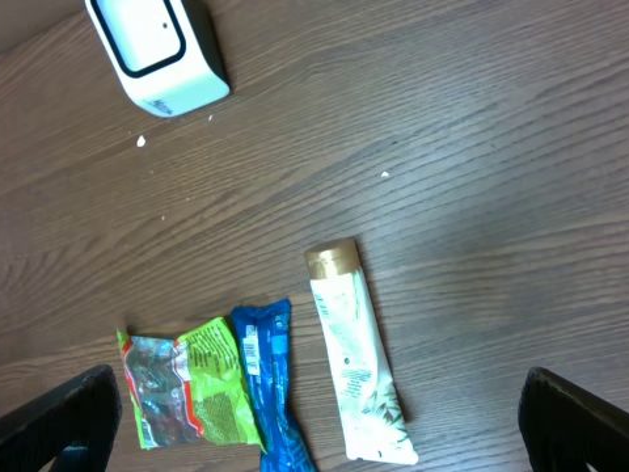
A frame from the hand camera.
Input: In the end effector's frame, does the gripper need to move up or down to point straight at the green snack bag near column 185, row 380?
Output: Shift down.
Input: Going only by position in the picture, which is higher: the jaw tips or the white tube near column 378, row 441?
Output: In the picture, the jaw tips appear higher than the white tube near column 378, row 441.
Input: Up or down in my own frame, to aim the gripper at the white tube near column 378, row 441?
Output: Go down.
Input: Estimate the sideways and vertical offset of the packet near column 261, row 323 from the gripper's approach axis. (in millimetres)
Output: Move 59 millimetres left and 192 millimetres down.
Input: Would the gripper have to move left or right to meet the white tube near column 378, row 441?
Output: Right for the white tube near column 378, row 441.
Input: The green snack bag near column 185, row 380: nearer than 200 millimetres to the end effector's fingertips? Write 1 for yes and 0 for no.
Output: 0
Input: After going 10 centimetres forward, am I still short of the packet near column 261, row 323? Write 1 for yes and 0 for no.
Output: 1
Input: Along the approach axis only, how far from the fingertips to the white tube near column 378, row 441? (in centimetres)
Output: About 20.0 centimetres along the axis.
